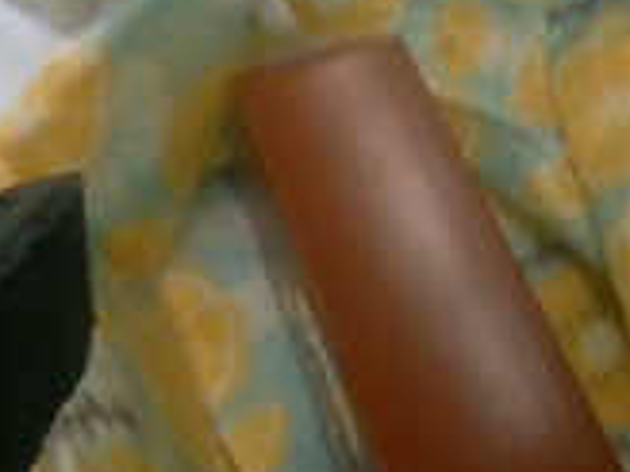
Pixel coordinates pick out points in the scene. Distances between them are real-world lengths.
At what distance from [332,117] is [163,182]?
1.89 inches

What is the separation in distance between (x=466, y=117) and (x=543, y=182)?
0.098ft

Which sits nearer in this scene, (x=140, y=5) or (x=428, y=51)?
(x=140, y=5)

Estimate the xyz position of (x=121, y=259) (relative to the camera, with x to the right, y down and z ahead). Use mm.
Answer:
(-51, 6, 221)

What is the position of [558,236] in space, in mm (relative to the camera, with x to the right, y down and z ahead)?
(70, 0, 239)

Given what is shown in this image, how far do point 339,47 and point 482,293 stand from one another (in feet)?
0.251

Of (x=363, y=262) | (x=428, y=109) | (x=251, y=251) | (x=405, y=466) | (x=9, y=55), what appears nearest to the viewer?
(x=405, y=466)

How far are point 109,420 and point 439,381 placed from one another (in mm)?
69

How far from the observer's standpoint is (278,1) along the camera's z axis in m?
0.216

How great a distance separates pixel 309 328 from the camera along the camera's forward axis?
0.671 feet

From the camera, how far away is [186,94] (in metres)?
0.208

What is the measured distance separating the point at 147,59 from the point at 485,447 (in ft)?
0.376

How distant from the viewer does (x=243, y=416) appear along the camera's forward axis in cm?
22.9

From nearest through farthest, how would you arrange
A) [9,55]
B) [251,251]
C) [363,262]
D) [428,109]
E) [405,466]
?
[405,466], [363,262], [428,109], [251,251], [9,55]

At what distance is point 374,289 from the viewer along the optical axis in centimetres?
18.9

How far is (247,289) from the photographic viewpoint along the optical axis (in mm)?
245

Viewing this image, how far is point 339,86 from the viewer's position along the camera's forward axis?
0.705 feet

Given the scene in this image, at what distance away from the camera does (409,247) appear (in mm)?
195

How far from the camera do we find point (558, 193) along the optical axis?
23.3cm

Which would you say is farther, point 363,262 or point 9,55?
point 9,55

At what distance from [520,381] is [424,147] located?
0.062 meters

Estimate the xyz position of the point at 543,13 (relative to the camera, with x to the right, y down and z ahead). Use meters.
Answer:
(0.069, -0.067, 0.248)

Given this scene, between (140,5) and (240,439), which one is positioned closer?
(140,5)
